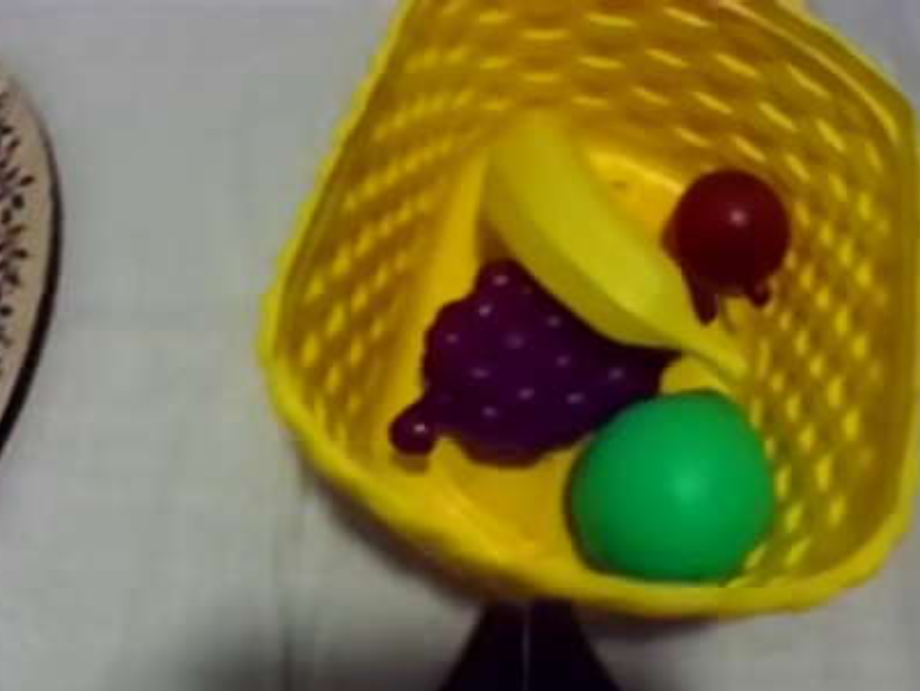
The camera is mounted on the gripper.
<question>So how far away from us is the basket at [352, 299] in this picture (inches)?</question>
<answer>10.3 in.</answer>
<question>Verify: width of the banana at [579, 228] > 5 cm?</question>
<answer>No.</answer>
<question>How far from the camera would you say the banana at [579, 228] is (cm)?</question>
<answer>26.2 cm.</answer>
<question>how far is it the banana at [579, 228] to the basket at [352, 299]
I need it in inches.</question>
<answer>2.8 in.</answer>
